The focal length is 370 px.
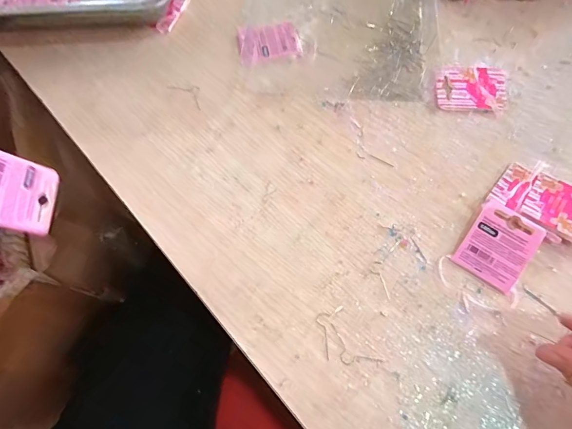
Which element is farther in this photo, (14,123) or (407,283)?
(14,123)

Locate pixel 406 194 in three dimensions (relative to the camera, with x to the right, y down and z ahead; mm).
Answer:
(98, -16, 298)

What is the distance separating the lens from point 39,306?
1.211ft

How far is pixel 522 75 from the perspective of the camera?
0.33m

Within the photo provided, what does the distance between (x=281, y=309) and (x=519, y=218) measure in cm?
19.2

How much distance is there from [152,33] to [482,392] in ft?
1.40

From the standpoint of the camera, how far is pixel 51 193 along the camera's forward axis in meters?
0.26

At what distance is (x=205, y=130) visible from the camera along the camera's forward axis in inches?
13.03

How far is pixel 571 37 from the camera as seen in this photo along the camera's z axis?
345 mm

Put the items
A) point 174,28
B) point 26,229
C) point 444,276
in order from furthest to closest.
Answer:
1. point 174,28
2. point 444,276
3. point 26,229

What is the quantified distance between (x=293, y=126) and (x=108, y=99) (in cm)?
17.9

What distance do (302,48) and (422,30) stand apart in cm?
11.8

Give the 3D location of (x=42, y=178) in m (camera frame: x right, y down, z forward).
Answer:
(-0.166, -0.024, 0.249)

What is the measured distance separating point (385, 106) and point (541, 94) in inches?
5.35

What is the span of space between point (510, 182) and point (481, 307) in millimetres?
105

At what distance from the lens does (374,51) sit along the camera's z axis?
34.9 centimetres

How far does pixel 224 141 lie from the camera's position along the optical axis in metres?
0.33

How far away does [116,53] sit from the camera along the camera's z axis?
36.6 centimetres

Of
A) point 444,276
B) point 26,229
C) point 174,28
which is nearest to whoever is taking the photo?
point 26,229

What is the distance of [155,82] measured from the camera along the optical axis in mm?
350

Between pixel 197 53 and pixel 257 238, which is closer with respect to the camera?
pixel 257 238

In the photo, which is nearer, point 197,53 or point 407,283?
point 407,283

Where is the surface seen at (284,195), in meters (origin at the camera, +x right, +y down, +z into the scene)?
(-0.001, -0.016, 0.304)
